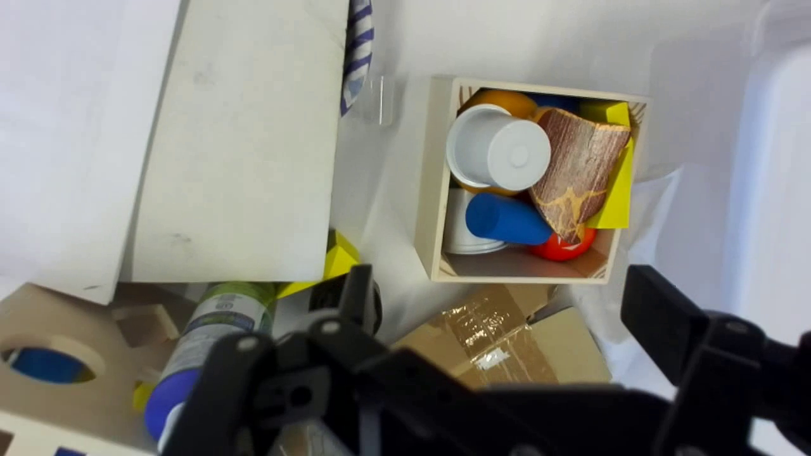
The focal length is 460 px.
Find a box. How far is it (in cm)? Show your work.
Position in the image: (477, 341)
Edge pixels: (398, 340), (588, 331)
Apparent size = sqrt((588 - 398)**2 + (340 - 331)**2) = 190 px
Real size ~ 16.6 cm
Distance from the camera = focal length * real size / apparent size = 460 * 16.6 / 190 = 40.2 cm
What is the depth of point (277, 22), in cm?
24.7
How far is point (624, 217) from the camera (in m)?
0.28
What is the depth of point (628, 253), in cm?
38.9
